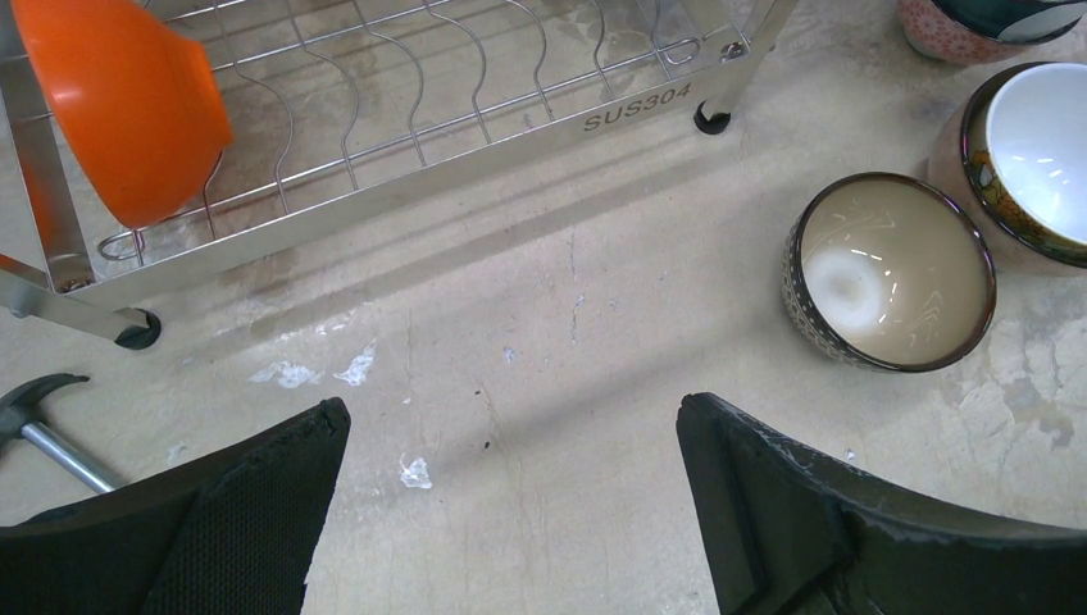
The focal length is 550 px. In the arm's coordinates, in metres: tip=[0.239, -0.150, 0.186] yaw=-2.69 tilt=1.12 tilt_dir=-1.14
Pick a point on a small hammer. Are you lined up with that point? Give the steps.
Small hammer: at (21, 415)
Going straight down, the gripper lands at: (520, 442)
Error right in the image ≈ -0.264 m
Error up in the image ≈ 0.010 m
Image right, in the arm's axes = (cos(yaw), sin(yaw)) = (cos(-2.69), sin(-2.69)) = (-0.900, -0.436)
Image up, in the arm's axes = (-sin(yaw), cos(yaw)) = (0.436, -0.900)
Move = error right × image right + error up × image up = -0.264 × (-0.900, -0.436) + 0.010 × (0.436, -0.900) = (0.242, 0.106) m
New position = tip + move = (0.239, -0.150) + (0.242, 0.106) = (0.481, -0.044) m
Length of the move = √(0.242² + 0.106²) = 0.264 m
Lined up (within 0.02 m)? 0.264 ≥ 0.02, so no
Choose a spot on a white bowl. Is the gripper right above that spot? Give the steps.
White bowl: at (1036, 122)
Going straight down, the gripper lands at: (520, 442)
Error right in the image ≈ 0.307 m
Error up in the image ≈ 0.188 m
Image right, in the arm's axes = (cos(yaw), sin(yaw)) = (cos(-2.69), sin(-2.69)) = (-0.900, -0.436)
Image up, in the arm's axes = (-sin(yaw), cos(yaw)) = (0.436, -0.900)
Move = error right × image right + error up × image up = 0.307 × (-0.900, -0.436) + 0.188 × (0.436, -0.900) = (-0.194, -0.303) m
New position = tip + move = (0.239, -0.150) + (-0.194, -0.303) = (0.045, -0.453) m
Length of the move = √((-0.194)² + (-0.303)²) = 0.360 m
Lined up (within 0.02 m)? 0.360 ≥ 0.02, so no
